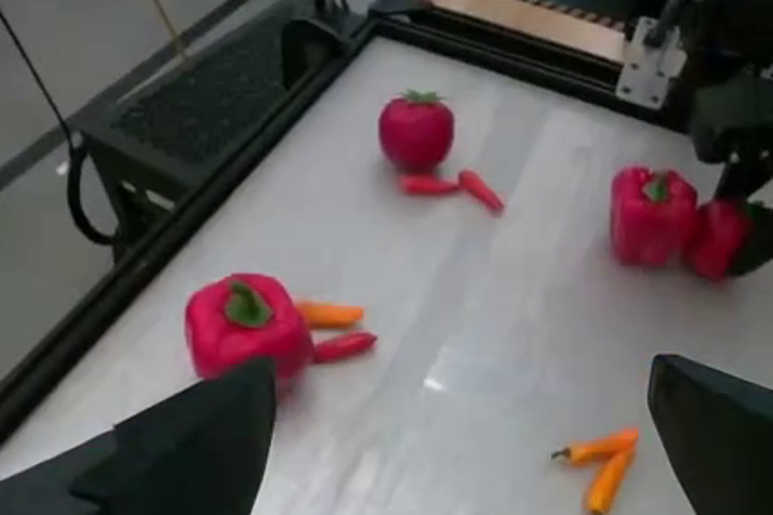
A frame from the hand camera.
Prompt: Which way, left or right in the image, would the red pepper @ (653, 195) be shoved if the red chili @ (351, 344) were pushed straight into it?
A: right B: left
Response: A

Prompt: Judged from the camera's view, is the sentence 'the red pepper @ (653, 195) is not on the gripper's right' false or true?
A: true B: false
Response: B

